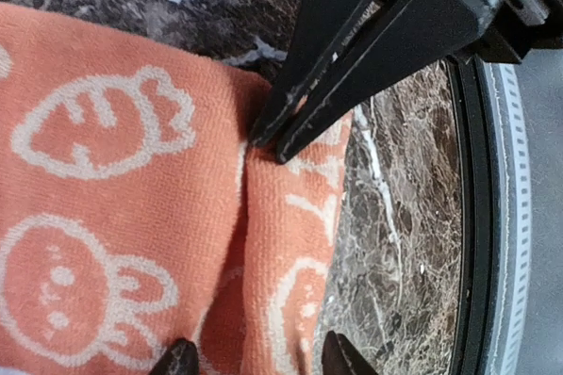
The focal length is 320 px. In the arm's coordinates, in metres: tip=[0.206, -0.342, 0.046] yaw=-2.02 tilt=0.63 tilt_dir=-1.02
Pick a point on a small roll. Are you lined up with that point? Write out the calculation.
Small roll: pixel (285, 264)
Where the gripper would land if it went straight down: (261, 351)
Gap right in the image ~ 0.008 m
Gap up in the image ~ 0.028 m
Image right, in the arm's axes = (cos(yaw), sin(yaw)) = (cos(-2.02), sin(-2.02)) = (-0.434, -0.901)
Image up, in the arm's axes = (-sin(yaw), cos(yaw)) = (0.901, -0.434)
Move = gap right * image right + gap up * image up = 0.008 * (-0.434, -0.901) + 0.028 * (0.901, -0.434) = (0.022, -0.019) m
Target = tip + move = (0.206, -0.342) + (0.022, -0.019) = (0.228, -0.361) m
Length of the move = sqrt(0.022**2 + (-0.019)**2) = 0.029 m
Lined up (within 0.02 m)? 0.029 >= 0.02, so no
